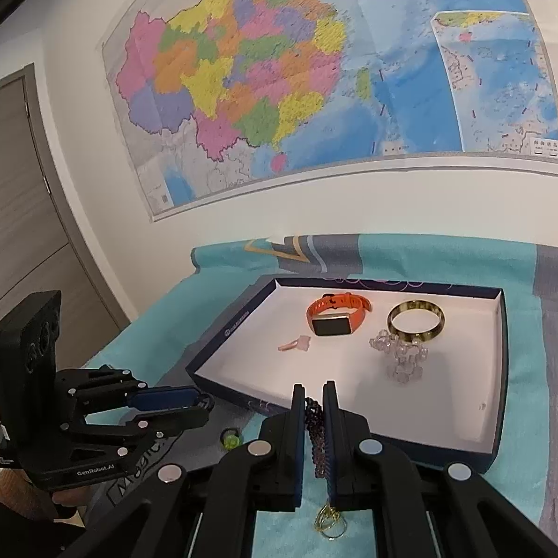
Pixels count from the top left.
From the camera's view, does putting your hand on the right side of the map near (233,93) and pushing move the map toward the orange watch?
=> No.
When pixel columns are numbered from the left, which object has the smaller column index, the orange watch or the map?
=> The map.
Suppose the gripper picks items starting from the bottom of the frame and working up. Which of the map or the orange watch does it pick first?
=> The orange watch.
